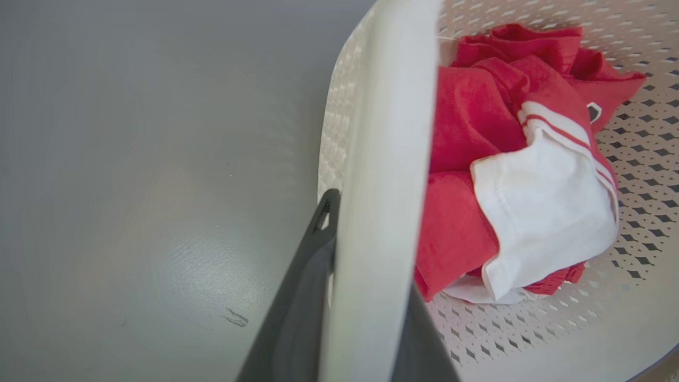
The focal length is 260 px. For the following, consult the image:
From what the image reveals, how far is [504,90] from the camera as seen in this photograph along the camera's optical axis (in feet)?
0.446

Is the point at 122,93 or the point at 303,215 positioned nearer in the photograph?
the point at 122,93

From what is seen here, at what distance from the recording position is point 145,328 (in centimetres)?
18.7

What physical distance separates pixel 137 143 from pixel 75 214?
2.31 inches

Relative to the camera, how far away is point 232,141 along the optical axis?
0.551 ft

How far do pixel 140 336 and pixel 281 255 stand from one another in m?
0.122

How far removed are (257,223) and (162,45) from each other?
0.407 ft

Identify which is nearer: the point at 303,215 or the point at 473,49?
the point at 473,49

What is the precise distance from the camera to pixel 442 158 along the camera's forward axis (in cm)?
13.8

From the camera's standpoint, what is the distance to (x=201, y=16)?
14.2cm

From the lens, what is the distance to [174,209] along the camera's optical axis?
0.556 ft

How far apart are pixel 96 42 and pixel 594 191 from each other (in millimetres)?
287

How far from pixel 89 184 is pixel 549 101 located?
0.266m

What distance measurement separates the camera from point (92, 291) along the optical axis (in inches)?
6.54

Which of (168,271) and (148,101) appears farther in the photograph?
(168,271)

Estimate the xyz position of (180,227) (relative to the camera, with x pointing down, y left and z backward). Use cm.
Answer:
(3.1, 10.9, -17.4)

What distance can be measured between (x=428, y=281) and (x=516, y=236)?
5.5 centimetres

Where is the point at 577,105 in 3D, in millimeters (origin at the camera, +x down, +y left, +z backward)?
(-43, -133, -138)

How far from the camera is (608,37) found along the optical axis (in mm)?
142

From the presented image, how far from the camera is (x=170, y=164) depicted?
0.526 ft

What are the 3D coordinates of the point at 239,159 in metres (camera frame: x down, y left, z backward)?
(-0.015, 0.067, -0.173)
